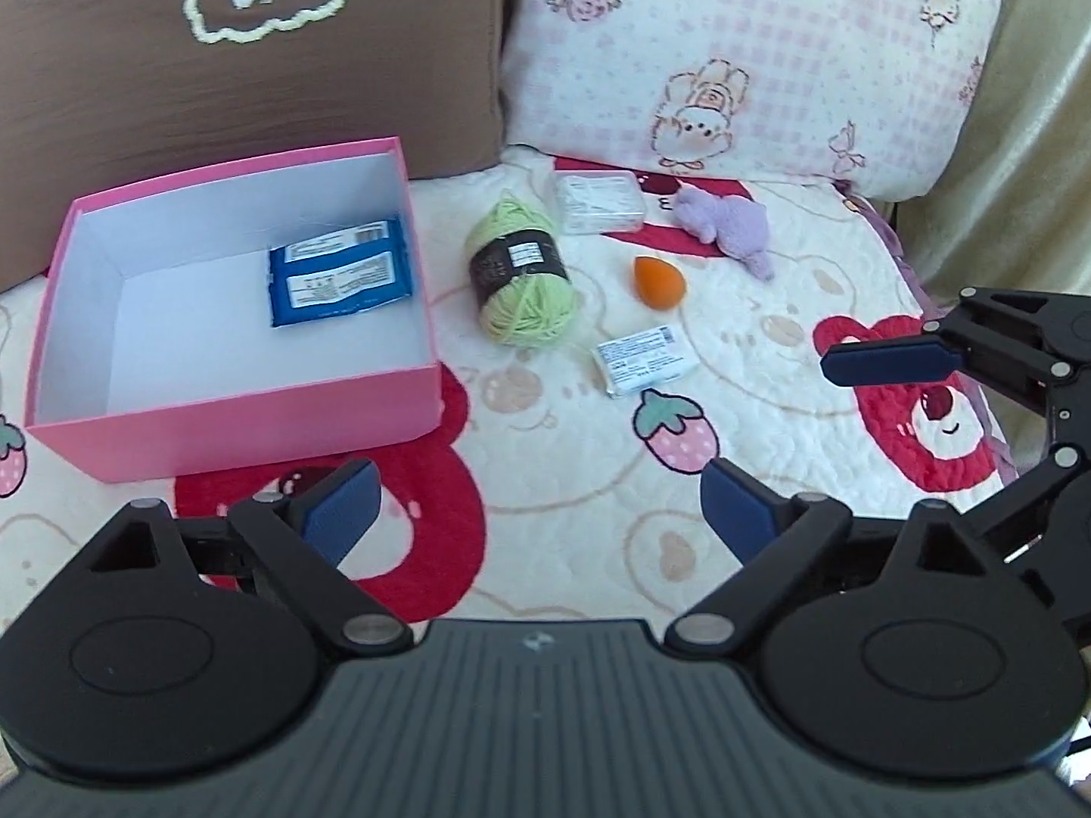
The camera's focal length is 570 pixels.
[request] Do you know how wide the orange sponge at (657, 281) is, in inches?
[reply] Around 1.9 inches across.
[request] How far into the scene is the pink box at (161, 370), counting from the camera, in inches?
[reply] It's about 15.5 inches away.
